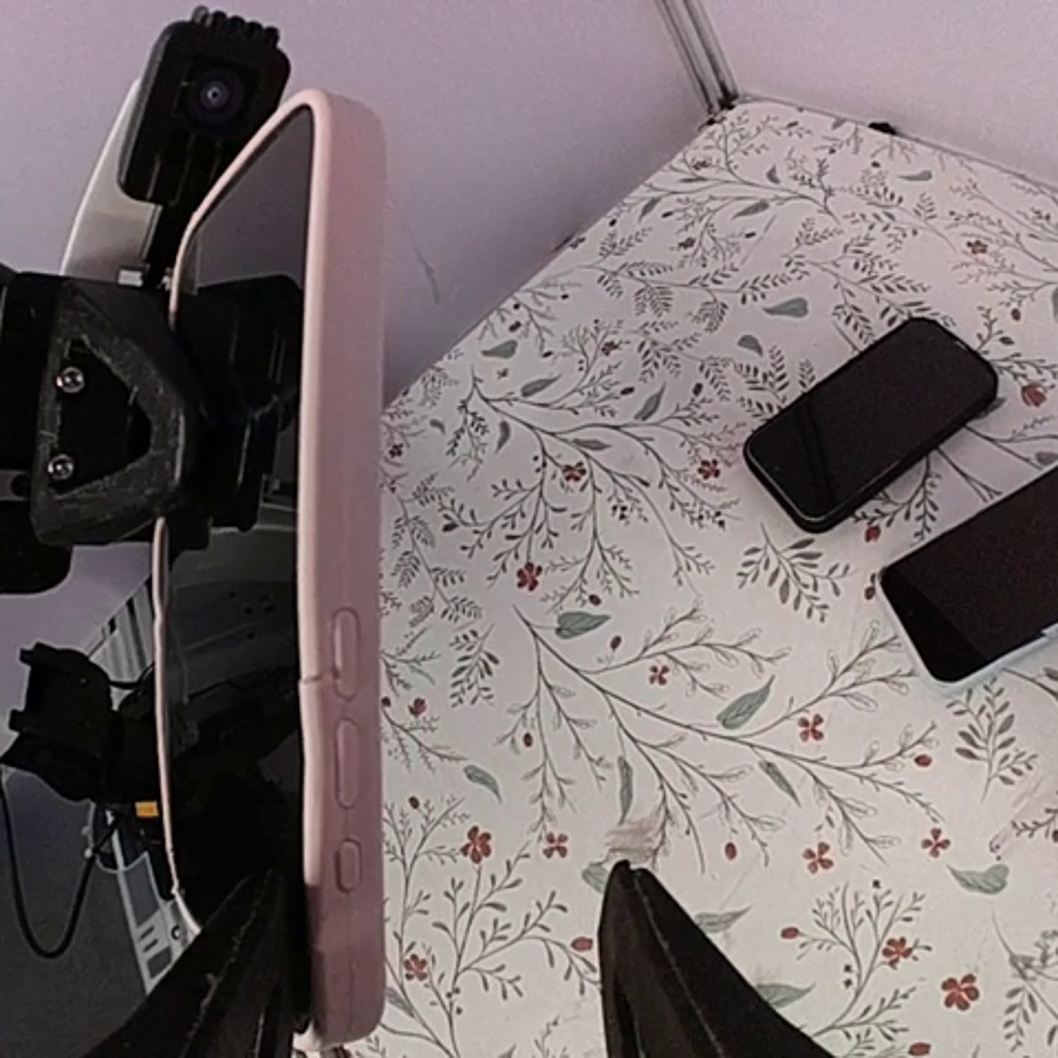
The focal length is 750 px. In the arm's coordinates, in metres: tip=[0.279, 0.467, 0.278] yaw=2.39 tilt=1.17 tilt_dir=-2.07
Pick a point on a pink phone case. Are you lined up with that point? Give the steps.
Pink phone case: pixel (340, 373)
Going straight down, the gripper lands at: (757, 956)
Offset right in the image: about 0.011 m, after correcting for the viewing angle (in raw pixels, the point is left of the landing spot)
Offset up in the image: about 0.058 m
Image right, in the arm's axes = (cos(yaw), sin(yaw)) = (cos(2.39), sin(2.39)) = (-0.731, 0.683)
Image up, in the arm's axes = (-sin(yaw), cos(yaw)) = (-0.683, -0.731)
Move = offset right * image right + offset up * image up = 0.011 * (-0.731, 0.683) + 0.058 * (-0.683, -0.731) = (-0.048, -0.035) m
Goal = tip + move = (0.279, 0.467) + (-0.048, -0.035) = (0.231, 0.432) m
Length of the move = sqrt((-0.048)^2 + (-0.035)^2) = 0.059 m
Lined up (within 0.02 m)? 0.059 >= 0.02, so no
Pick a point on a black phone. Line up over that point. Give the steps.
Black phone: pixel (836, 446)
Going straight down, the gripper lands at: (757, 956)
Offset right in the image: about 0.103 m
Offset up in the image: about 0.240 m
Image right, in the arm's axes = (cos(yaw), sin(yaw)) = (cos(2.39), sin(2.39)) = (-0.731, 0.683)
Image up, in the arm's axes = (-sin(yaw), cos(yaw)) = (-0.683, -0.731)
Move = offset right * image right + offset up * image up = 0.103 * (-0.731, 0.683) + 0.240 * (-0.683, -0.731) = (-0.239, -0.105) m
Goal = tip + move = (0.279, 0.467) + (-0.239, -0.105) = (0.040, 0.362) m
Length of the move = sqrt((-0.239)^2 + (-0.105)^2) = 0.261 m
Lined up already (within 0.02 m)? 0.261 >= 0.02, so no
